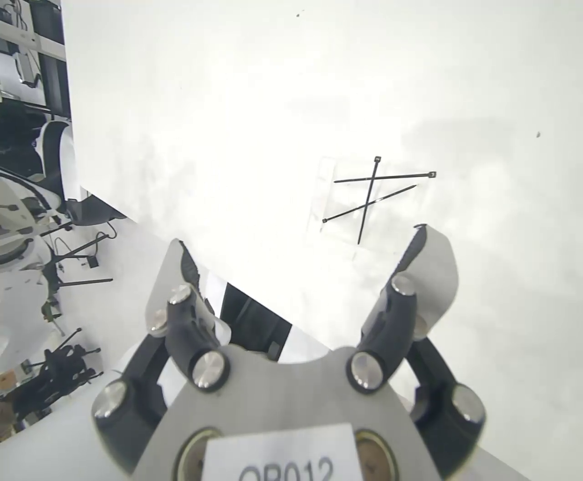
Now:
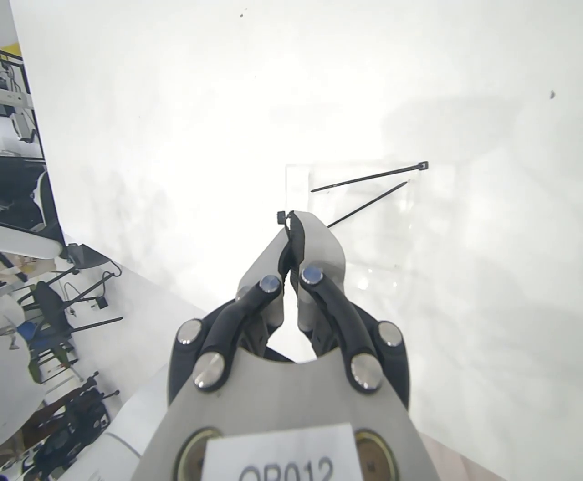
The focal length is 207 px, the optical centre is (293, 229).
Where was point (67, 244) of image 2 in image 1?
[67, 198]
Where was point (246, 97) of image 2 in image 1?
[290, 90]
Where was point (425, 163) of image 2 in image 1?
[434, 172]
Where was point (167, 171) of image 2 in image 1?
[201, 143]
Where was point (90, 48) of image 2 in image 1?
[140, 12]
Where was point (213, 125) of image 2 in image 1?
[254, 108]
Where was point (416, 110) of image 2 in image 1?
[434, 127]
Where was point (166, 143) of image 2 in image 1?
[204, 117]
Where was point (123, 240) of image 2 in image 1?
[143, 201]
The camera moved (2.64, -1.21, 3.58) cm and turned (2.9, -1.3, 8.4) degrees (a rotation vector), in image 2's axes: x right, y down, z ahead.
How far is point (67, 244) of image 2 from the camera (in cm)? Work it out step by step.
In image 1: (67, 198)
Lens distortion: too large to triangulate
Depth by eye ~ 146.9 cm
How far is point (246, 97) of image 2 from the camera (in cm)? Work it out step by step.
In image 1: (290, 90)
Lens distortion: small
Corrected for the turn = (290, 90) rotated by (-2.9, 1.3, -8.4) degrees = (276, 106)
Disparity in x = 276 - 246 = 30 px
Pixels from centre = 276 - 293 = -17 px
Depth = (focal length * move right - pixels from centre * move ahead) / disparity = (207 * 2.64 - (-17) * 3.58) / 30 = (546.48 - (-60.86)) / 30 = 607.34 / 30 = 20.2 cm
